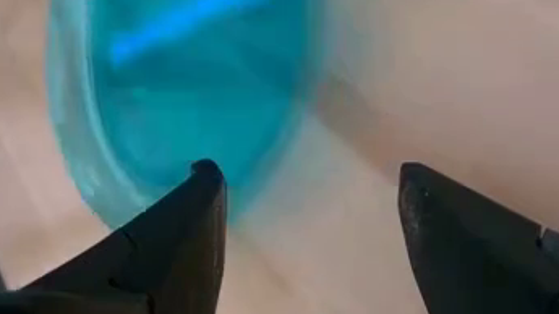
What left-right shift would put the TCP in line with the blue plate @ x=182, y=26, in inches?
1.8 inches to the left
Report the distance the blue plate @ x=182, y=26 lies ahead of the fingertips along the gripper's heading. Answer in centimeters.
9.2 centimeters
